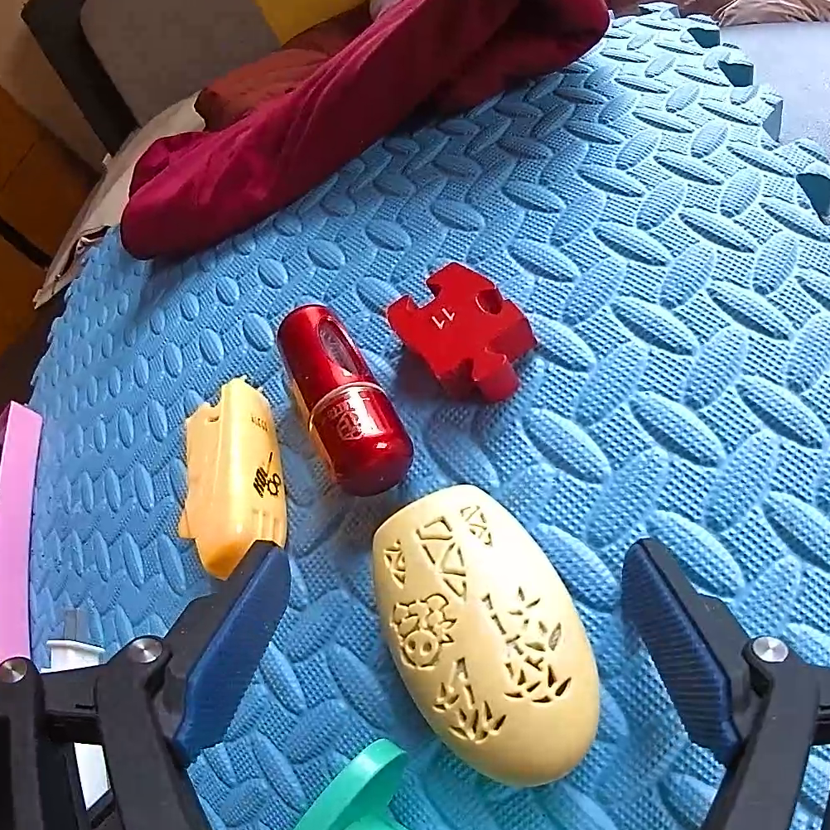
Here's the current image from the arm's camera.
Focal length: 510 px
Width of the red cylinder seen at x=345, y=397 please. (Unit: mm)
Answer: Around 25mm.
